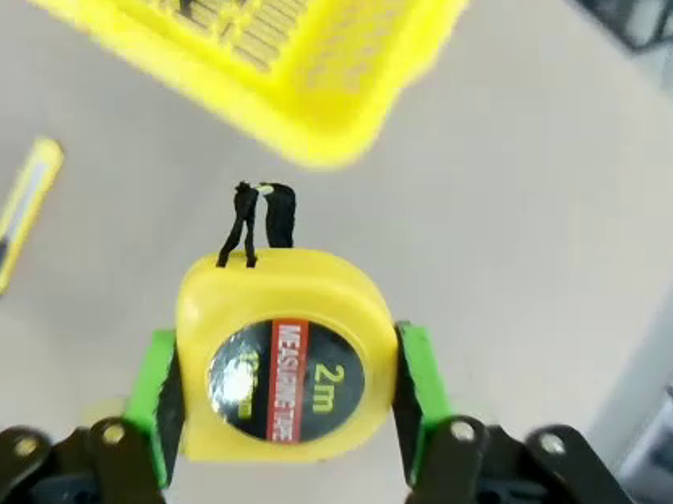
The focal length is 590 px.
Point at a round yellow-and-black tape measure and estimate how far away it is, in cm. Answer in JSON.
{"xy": [282, 363], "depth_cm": 12.5}
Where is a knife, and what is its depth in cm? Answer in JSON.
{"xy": [12, 221], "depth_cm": 43.1}
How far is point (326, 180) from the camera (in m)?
0.47
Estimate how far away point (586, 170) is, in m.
0.50
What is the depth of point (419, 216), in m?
0.48
